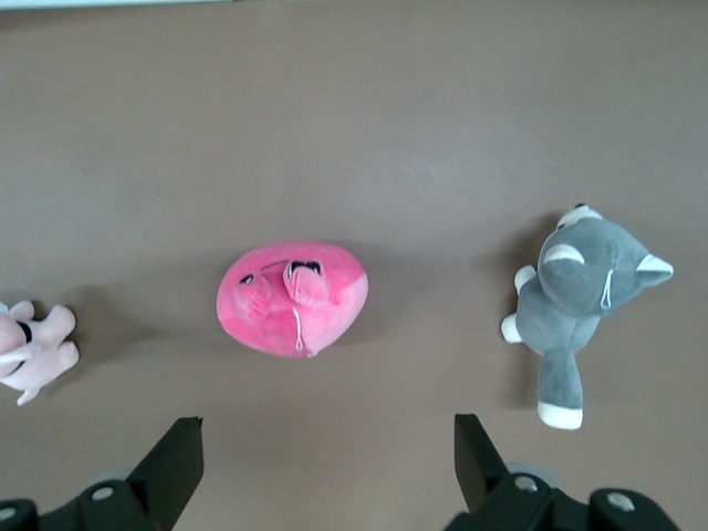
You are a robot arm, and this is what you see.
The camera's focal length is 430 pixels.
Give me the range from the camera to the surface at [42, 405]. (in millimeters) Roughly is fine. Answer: 648 millimeters
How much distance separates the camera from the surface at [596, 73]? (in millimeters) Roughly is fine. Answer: 583 millimeters
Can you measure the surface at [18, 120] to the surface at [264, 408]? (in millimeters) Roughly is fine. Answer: 543 millimeters
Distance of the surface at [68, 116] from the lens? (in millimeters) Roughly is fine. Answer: 596 millimeters
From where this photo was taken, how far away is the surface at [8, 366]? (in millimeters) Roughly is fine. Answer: 518 millimeters
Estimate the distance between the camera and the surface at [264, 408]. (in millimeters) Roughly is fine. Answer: 646 millimeters
